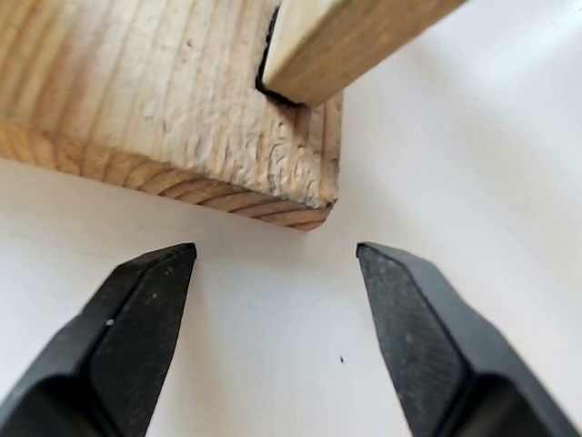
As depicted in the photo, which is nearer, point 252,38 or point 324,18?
point 324,18

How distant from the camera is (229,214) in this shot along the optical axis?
0.104 meters

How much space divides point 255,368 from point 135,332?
47mm

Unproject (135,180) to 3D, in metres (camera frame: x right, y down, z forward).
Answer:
(-0.048, -0.017, 0.088)

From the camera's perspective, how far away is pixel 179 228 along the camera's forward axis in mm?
97

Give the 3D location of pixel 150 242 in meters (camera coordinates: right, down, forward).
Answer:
(-0.046, 0.003, 0.094)

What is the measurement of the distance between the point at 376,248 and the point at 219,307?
57 millimetres

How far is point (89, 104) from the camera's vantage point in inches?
2.90

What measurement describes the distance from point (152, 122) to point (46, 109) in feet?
0.082

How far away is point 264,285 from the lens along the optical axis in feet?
0.340

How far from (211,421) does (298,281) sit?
0.177 feet

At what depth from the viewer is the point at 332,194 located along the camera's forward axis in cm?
9.6

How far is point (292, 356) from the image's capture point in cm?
10.1

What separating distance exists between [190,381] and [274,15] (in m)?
0.131

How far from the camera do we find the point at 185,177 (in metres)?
0.082

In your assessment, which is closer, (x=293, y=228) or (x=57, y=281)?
(x=57, y=281)

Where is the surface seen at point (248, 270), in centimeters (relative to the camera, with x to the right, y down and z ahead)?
(-1.4, 1.4, 10.3)

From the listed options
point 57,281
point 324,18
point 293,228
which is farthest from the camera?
point 293,228

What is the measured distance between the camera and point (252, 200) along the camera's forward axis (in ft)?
0.305

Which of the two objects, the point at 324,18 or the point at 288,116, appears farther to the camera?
the point at 288,116

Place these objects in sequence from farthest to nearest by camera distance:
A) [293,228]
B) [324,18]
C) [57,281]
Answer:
[293,228] → [57,281] → [324,18]

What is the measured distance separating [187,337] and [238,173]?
57 millimetres

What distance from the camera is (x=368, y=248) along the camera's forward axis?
0.089m
